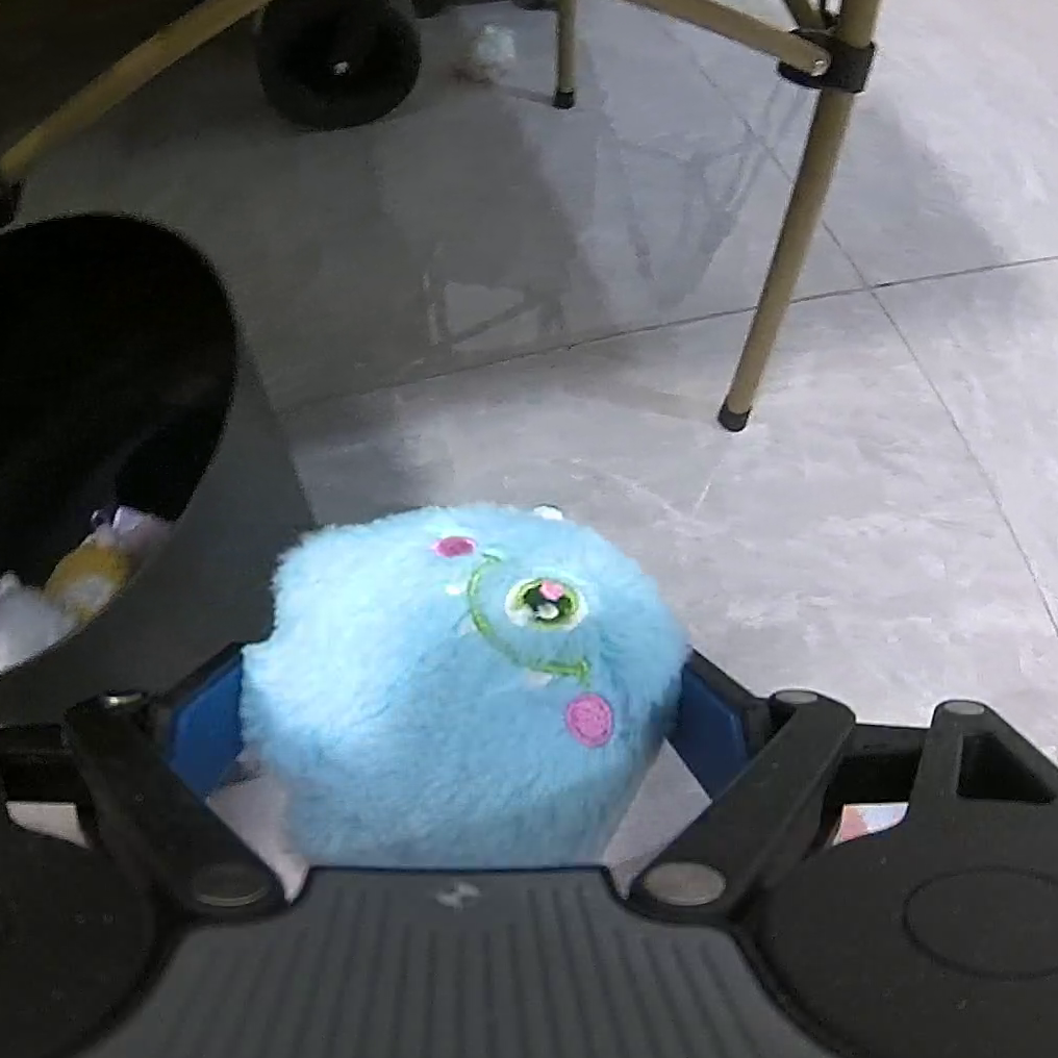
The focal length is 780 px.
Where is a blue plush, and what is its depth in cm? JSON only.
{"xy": [461, 694], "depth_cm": 11.1}
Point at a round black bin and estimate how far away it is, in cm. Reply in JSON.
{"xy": [69, 369], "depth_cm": 38.2}
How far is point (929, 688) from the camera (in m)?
0.448
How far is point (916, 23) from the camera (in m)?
0.905
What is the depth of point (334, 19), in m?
0.642
